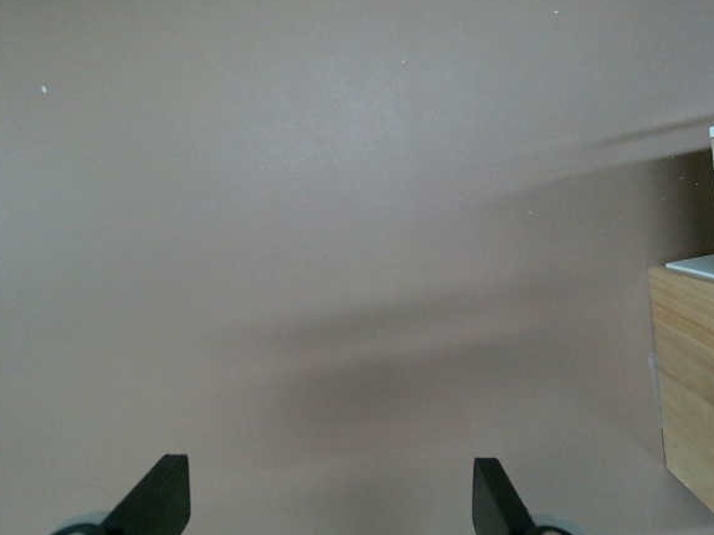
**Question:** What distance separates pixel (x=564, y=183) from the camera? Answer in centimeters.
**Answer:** Approximately 53.1 cm.

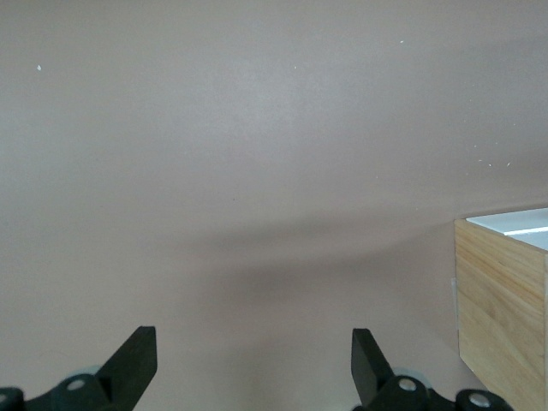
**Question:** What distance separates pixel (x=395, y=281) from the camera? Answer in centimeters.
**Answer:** Approximately 57.0 cm.

